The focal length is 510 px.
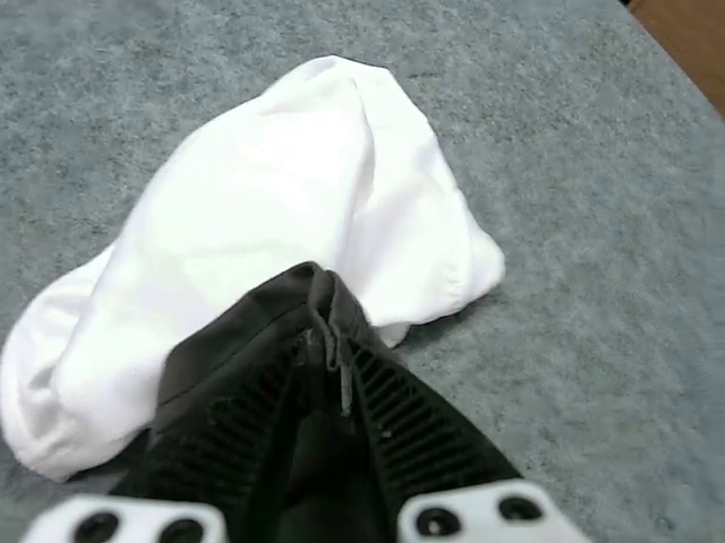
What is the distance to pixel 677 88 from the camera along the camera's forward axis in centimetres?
34.8

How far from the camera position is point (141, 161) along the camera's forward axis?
242mm

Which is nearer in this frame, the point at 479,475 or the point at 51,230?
the point at 479,475

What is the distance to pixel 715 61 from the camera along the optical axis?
82.9 cm

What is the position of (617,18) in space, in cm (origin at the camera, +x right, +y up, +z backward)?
(19.2, 17.8, -37.1)

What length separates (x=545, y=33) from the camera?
0.34 metres

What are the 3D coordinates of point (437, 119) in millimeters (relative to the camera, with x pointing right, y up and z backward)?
(49, 83, -291)

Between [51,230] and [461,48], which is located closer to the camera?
[51,230]

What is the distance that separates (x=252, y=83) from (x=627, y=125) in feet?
0.75

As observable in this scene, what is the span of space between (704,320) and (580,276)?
0.07 m

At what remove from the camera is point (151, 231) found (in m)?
0.18

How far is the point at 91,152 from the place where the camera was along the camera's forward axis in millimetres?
239

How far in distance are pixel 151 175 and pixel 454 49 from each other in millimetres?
198

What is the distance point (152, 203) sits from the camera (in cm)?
18.8

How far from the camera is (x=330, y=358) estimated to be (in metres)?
0.12

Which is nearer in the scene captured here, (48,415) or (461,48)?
(48,415)
